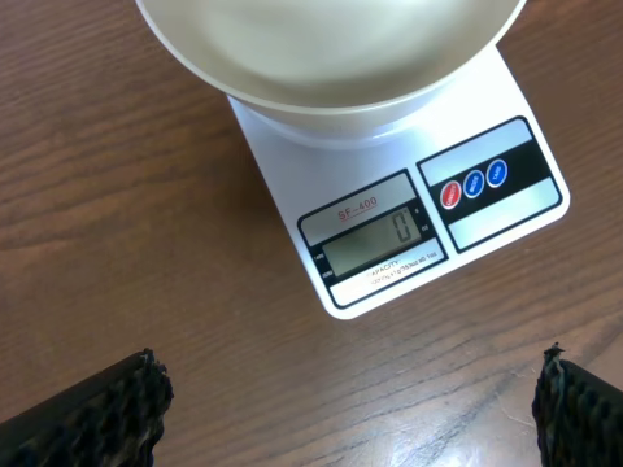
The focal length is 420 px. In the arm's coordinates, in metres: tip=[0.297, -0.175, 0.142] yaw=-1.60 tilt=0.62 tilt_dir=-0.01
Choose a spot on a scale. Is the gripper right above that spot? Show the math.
Scale: at (410, 199)
Spot straight below the gripper: (355, 335)
Gap right in the picture ≈ 0.030 m
Gap up in the picture ≈ 0.075 m
Picture right, in the arm's axes = (cos(yaw), sin(yaw)) = (cos(-1.60), sin(-1.60)) = (-0.029, -1.000)
Picture up, in the arm's axes = (-sin(yaw), cos(yaw)) = (1.000, -0.029)
Move = gap right · picture right + gap up · picture up = 0.030 · (-0.029, -1.000) + 0.075 · (1.000, -0.029) = (0.074, -0.032) m
New position = tip + move = (0.297, -0.175) + (0.074, -0.032) = (0.371, -0.207) m
Length of the move = √(0.074² + (-0.032)²) = 0.081 m
Lined up (within 0.02 m)? 0.081 ≥ 0.02, so no
